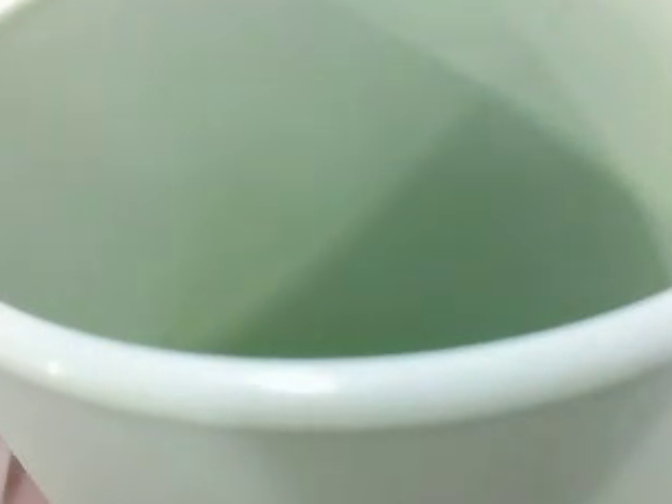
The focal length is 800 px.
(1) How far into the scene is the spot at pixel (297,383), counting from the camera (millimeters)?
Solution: 49 mm
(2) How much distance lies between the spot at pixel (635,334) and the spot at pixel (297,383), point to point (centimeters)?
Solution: 2.2 cm
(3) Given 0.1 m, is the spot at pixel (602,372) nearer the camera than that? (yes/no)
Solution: Yes
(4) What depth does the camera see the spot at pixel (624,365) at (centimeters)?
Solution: 4.8 cm
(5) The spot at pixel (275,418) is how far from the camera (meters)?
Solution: 0.048 m
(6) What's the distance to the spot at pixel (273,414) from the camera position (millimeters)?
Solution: 48 mm
